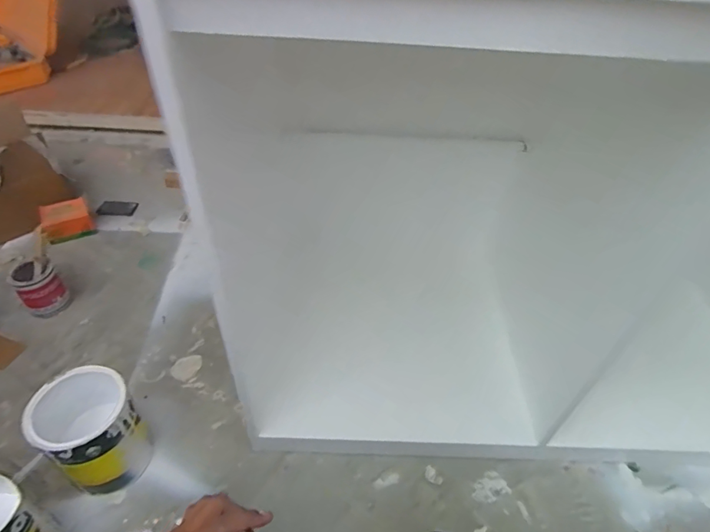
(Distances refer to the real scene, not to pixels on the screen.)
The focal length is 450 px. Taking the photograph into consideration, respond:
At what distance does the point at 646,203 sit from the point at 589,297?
0.210 meters

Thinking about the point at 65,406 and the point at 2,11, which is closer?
the point at 65,406

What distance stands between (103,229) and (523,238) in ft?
4.013

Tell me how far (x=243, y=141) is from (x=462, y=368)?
2.258ft

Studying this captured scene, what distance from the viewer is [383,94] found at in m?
0.935

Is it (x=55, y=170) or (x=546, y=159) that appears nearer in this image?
(x=546, y=159)

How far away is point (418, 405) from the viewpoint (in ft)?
3.458

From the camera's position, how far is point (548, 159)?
0.939m

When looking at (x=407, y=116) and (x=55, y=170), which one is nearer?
(x=407, y=116)

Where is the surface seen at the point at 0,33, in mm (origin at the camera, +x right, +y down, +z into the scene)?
(-1572, -1032, 1998)

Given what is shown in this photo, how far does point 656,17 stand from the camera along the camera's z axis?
38.7 cm

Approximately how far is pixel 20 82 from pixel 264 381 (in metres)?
1.809

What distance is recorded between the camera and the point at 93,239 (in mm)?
1361

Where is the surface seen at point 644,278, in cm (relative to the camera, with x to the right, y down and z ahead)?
(56.6, 2.5, 88.2)

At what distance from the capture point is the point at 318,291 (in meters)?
1.074

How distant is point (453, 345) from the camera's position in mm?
1062

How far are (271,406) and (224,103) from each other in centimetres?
65.1

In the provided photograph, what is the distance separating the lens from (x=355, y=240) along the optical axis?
1.074 m

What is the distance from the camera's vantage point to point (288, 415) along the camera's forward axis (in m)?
1.035

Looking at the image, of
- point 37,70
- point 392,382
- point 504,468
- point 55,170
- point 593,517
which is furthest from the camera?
point 37,70

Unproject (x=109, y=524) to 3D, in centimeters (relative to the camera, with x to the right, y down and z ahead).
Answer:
(-46.4, 48.8, 85.1)

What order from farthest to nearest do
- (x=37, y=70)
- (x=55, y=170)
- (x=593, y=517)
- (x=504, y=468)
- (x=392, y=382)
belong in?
(x=37, y=70)
(x=55, y=170)
(x=392, y=382)
(x=504, y=468)
(x=593, y=517)

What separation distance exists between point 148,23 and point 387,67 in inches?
24.24
